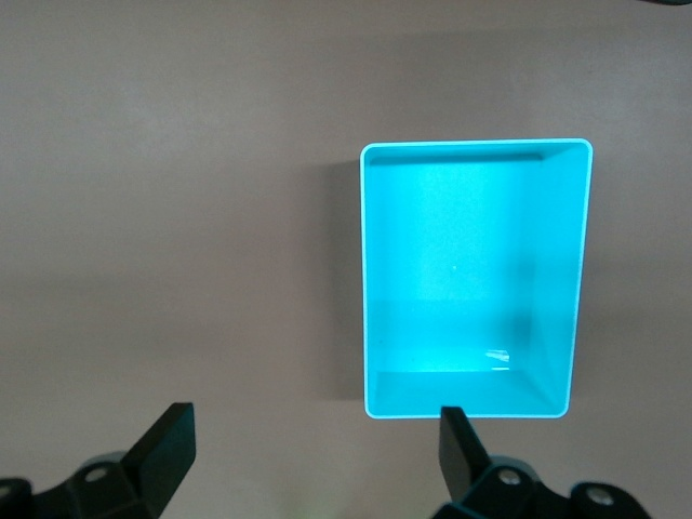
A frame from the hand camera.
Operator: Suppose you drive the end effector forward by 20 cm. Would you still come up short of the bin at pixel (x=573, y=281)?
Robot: Yes.
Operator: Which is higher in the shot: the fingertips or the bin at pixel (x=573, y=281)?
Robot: The bin at pixel (x=573, y=281) is higher in the shot.
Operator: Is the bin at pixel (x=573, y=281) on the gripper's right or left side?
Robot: Right for the bin at pixel (x=573, y=281).
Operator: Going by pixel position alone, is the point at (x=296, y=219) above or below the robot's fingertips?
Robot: In the frame, the point at (x=296, y=219) is above the robot's fingertips.
